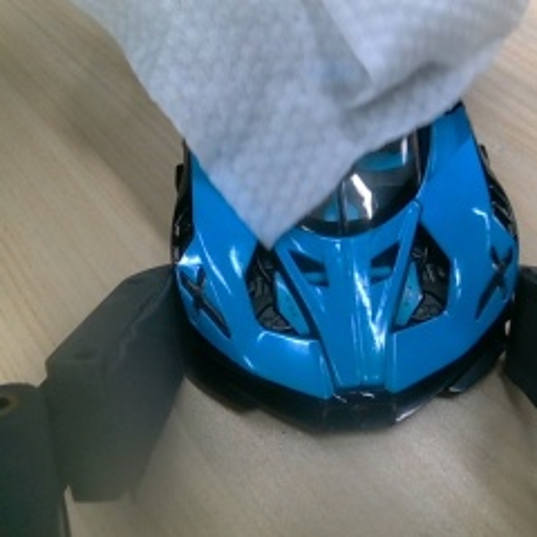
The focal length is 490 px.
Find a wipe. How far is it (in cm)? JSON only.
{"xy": [289, 83], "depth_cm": 9.5}
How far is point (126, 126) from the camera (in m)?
0.14
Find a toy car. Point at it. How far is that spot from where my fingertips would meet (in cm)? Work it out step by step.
Where the fingertips would meet: pixel (342, 296), depth: about 11.2 cm
Toy car: pixel (347, 318), depth: about 9.1 cm
Ahead = object depth - fingertip depth = 9.1 - 11.2 = -2.1 cm
Right of the fingertips: about -0.1 cm
Down from the fingertips: about 0.3 cm
Total distance = sqrt(ahead^2 + right^2 + down^2) = sqrt((-2.1)^2 + (-0.1)^2 + 0.3^2) = 2.1 cm
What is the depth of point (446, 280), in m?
0.09
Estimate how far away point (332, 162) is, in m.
0.10
